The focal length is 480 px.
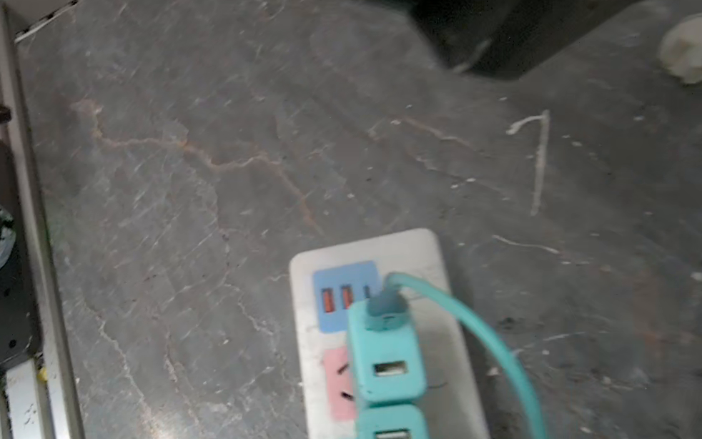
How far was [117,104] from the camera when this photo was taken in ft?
1.27

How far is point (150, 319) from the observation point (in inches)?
11.34

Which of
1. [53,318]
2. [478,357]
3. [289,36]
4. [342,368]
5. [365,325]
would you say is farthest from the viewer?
[289,36]

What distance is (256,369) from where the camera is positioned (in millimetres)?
268

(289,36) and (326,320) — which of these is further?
(289,36)

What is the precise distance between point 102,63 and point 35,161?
0.10 meters

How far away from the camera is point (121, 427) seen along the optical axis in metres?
0.25

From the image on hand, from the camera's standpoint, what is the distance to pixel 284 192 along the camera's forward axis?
327mm

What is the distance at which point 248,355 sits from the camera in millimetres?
272

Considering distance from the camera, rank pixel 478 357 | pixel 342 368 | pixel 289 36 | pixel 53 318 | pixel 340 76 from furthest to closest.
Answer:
pixel 289 36 → pixel 340 76 → pixel 53 318 → pixel 478 357 → pixel 342 368

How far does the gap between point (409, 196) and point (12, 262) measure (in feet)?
0.92

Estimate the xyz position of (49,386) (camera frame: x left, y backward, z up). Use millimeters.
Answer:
(194, -268, -100)

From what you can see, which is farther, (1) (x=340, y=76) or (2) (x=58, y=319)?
(1) (x=340, y=76)

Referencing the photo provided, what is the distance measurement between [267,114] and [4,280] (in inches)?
8.81

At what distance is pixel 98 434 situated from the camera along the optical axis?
25.2 centimetres

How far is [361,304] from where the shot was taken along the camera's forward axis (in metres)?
0.20

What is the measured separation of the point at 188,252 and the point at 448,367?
0.584ft

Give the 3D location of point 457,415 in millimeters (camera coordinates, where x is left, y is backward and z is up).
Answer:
(-46, -223, -83)

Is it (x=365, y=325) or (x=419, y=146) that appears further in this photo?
(x=419, y=146)

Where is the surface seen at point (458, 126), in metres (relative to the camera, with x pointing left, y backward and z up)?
(-0.063, -0.340, 0.053)

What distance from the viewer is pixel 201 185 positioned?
0.34 metres

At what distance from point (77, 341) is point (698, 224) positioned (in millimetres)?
358

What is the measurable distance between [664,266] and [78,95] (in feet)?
1.41
